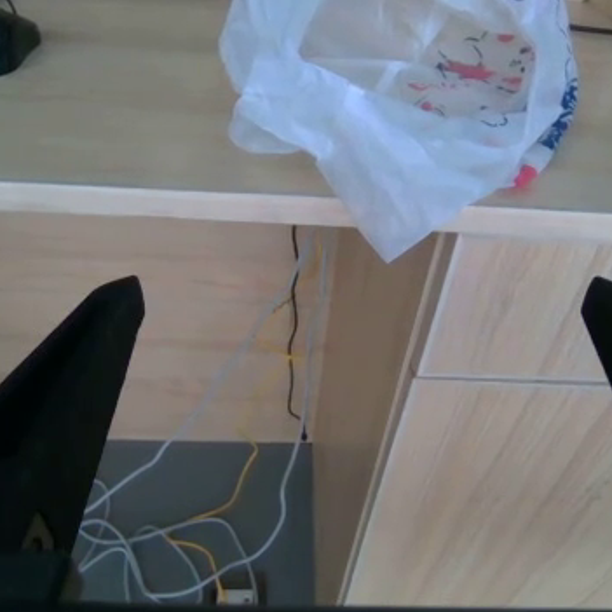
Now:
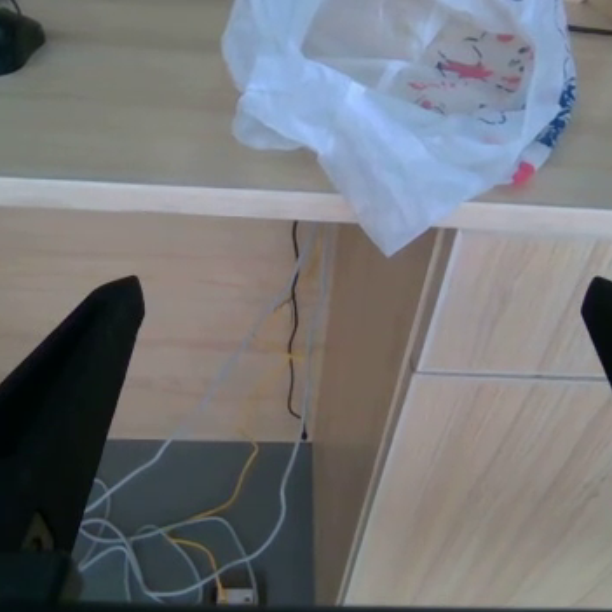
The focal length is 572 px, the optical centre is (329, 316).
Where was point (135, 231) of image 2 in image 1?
[133, 231]
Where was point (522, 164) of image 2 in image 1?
[524, 167]
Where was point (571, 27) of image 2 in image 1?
[572, 26]
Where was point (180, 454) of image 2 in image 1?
[180, 455]
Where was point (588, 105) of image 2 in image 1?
[590, 106]
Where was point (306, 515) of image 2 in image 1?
[306, 516]
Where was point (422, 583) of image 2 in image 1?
[423, 586]
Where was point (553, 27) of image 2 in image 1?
[555, 27]
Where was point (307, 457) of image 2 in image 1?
[307, 458]
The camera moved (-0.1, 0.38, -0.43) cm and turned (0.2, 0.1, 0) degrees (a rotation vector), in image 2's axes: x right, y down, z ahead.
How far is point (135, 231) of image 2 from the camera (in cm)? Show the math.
In image 1: (133, 231)
Lens distortion: small
Without the rotation = (133, 231) rotated by (-0.2, -0.1, 0) degrees = (132, 233)
Disparity in x = 132 - 135 = -3 px, too small to triangulate
Estimated depth ≈ 81.6 cm
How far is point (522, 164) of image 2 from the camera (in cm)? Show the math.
In image 1: (524, 167)
Lens distortion: small
Without the rotation = (524, 167) rotated by (-0.2, -0.1, 0) degrees = (523, 169)
Disparity in y = 169 - 164 = 5 px, too small to triangulate
Estimated depth ≈ 32.5 cm
